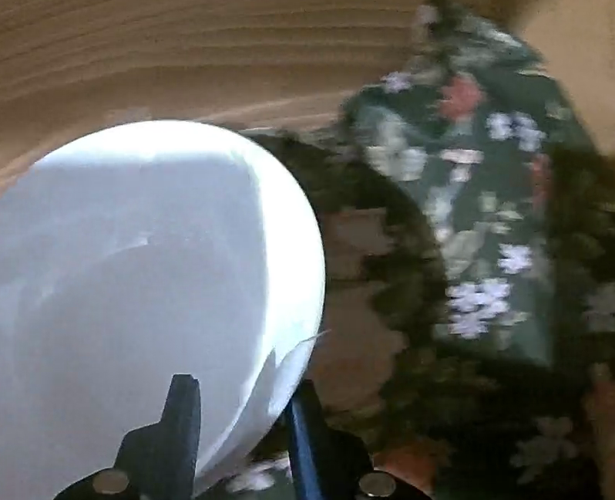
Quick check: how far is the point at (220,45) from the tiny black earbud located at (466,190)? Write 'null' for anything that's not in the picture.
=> null
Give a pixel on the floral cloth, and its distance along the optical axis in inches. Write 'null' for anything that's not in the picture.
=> (482,231), 8.0 in
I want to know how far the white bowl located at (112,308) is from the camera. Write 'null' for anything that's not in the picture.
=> It's about 7.1 in away.
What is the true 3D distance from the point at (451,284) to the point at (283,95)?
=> approx 4.9 in
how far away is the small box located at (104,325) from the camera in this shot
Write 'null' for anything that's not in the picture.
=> null
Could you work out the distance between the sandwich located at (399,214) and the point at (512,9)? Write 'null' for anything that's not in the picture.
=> null
